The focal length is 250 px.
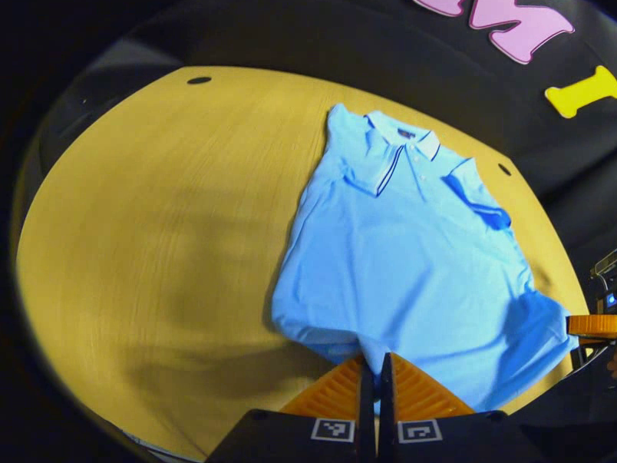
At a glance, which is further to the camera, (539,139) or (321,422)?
(539,139)

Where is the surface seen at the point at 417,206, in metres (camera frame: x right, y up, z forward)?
(0.140, 0.039, 0.297)

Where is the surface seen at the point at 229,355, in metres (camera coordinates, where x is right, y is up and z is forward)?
(-0.067, -0.100, 0.156)

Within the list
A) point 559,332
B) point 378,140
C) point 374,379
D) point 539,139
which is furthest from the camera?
point 539,139

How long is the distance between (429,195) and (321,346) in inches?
11.07

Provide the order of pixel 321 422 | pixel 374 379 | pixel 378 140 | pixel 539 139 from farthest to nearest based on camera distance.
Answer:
pixel 539 139 > pixel 378 140 > pixel 374 379 > pixel 321 422

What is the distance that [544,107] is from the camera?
35.7 centimetres

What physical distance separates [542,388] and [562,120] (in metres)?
0.823

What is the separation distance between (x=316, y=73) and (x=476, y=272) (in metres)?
0.603

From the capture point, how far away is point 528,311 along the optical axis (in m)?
0.202

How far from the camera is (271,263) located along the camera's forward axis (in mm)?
212

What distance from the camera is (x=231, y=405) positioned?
0.429ft

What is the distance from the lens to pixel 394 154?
0.364m

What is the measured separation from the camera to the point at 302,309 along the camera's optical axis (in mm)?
186

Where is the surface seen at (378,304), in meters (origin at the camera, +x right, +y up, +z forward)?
(0.060, -0.074, 0.202)

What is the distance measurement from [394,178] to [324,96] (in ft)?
0.967

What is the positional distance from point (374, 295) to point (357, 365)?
0.102 metres

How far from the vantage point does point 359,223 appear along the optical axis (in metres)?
0.257

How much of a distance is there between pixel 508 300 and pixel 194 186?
0.415 meters

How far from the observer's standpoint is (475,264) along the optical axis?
25.7 cm

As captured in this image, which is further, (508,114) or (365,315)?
(508,114)

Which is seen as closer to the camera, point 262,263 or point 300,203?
point 262,263

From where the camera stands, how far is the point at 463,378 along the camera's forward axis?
16.0 centimetres
